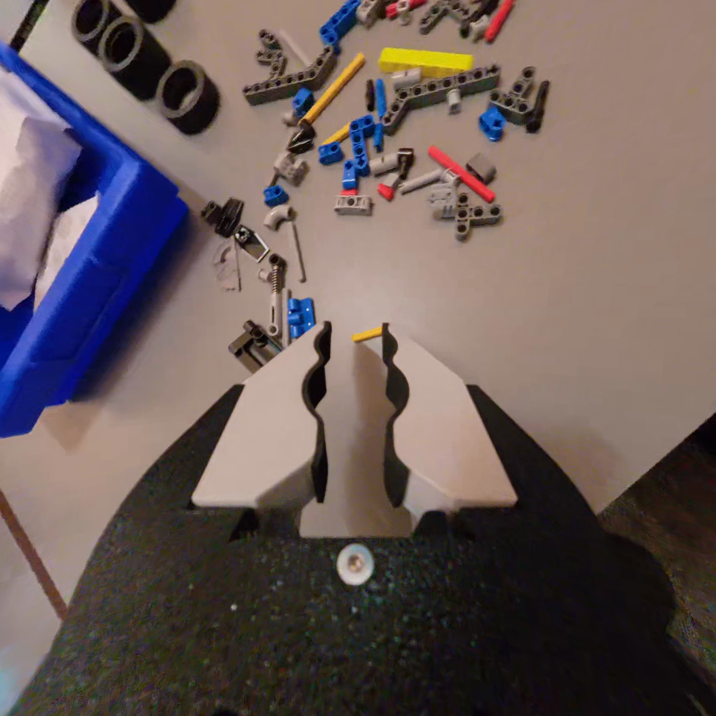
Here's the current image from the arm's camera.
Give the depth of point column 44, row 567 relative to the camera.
238 mm
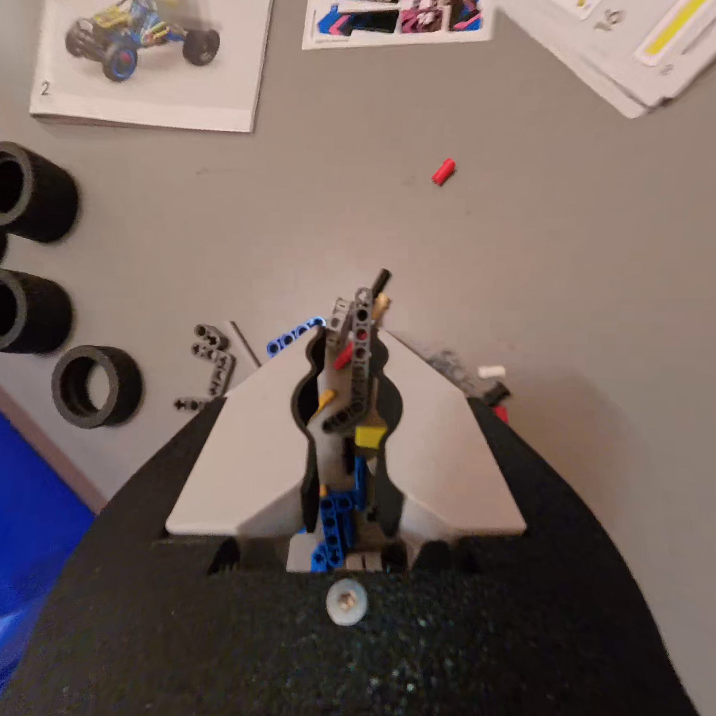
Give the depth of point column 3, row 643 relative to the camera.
132 mm
